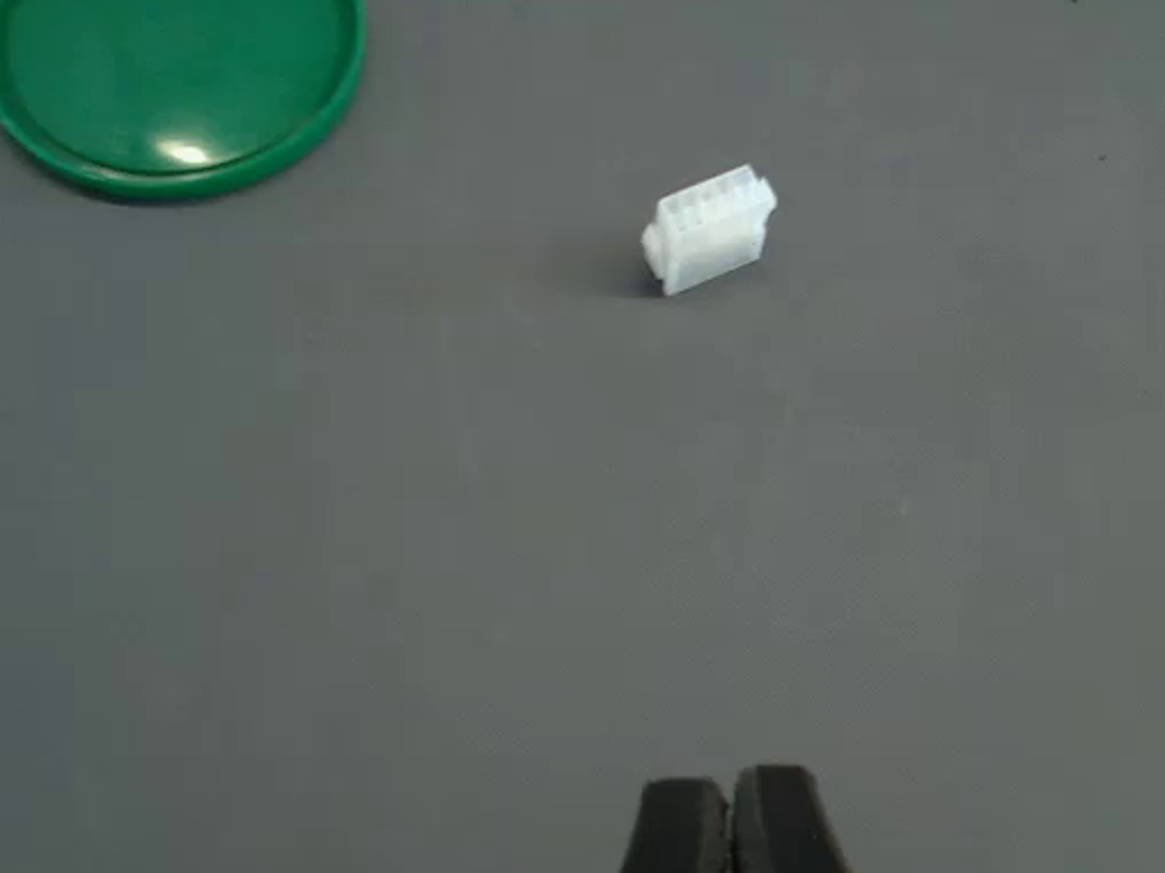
the white terminal at (x=709, y=230) longest dimension	32 mm
estimated 3D distance, the white terminal at (x=709, y=230) to the green lid at (x=159, y=74)	139 mm
lens-to-white terminal at (x=709, y=230) distance	314 mm
